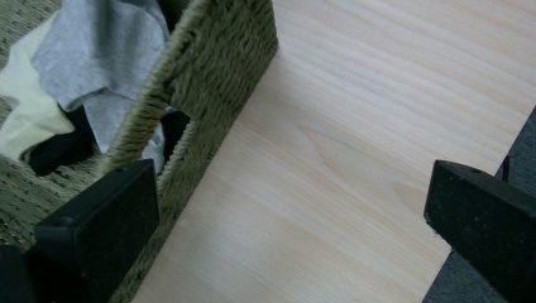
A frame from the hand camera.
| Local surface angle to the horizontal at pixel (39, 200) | 2° |
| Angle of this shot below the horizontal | 83° |
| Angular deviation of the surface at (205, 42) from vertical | 0° |
